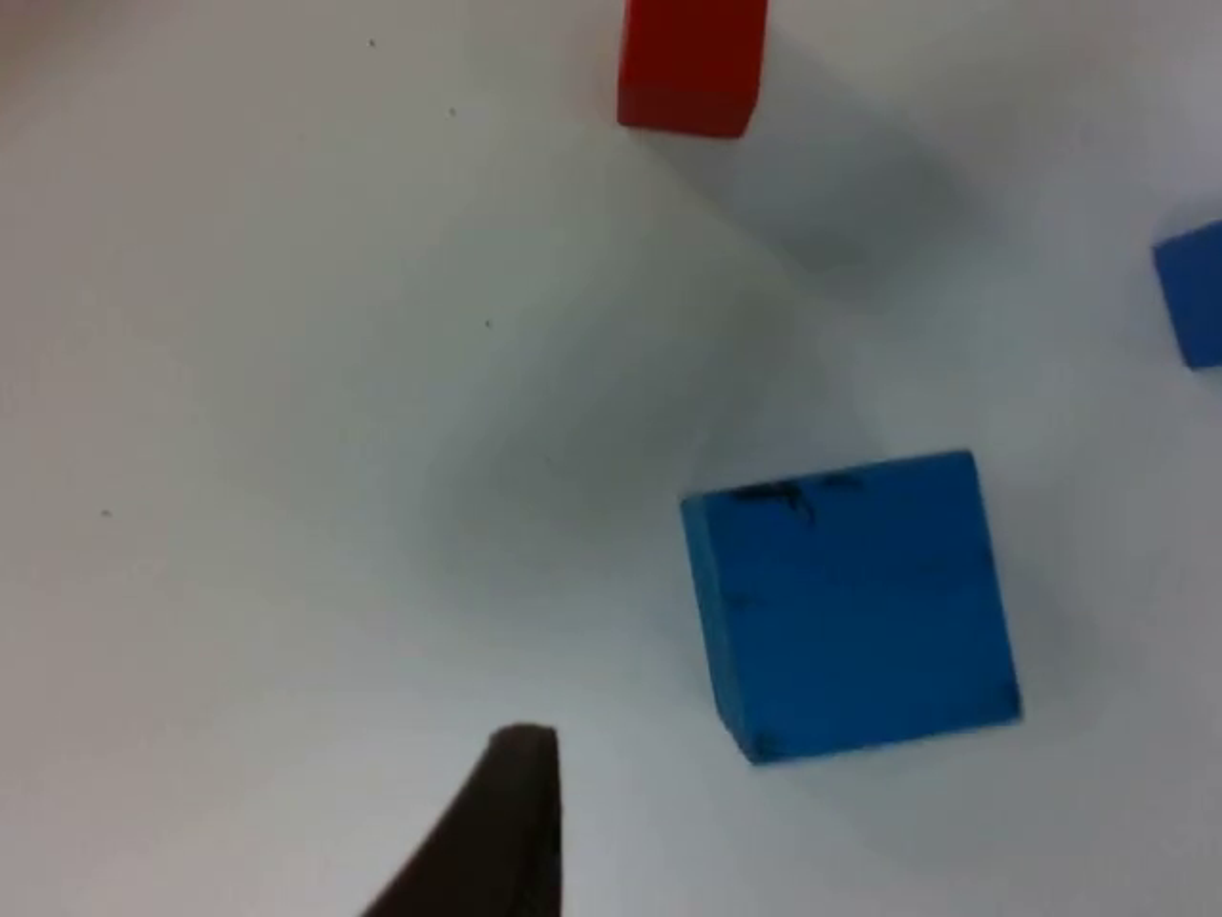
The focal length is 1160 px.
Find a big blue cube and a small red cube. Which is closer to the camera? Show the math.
Big blue cube: at (854, 602), depth ~ 20.7 cm
Small red cube: at (692, 65), depth ~ 23.2 cm
Comparison: 20.7 < 23.2
Closer to the camera: big blue cube
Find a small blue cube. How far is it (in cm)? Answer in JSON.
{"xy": [1194, 291], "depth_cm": 24.9}
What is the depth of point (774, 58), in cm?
26.2
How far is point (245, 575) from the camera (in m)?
0.251
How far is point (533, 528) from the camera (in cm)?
25.4
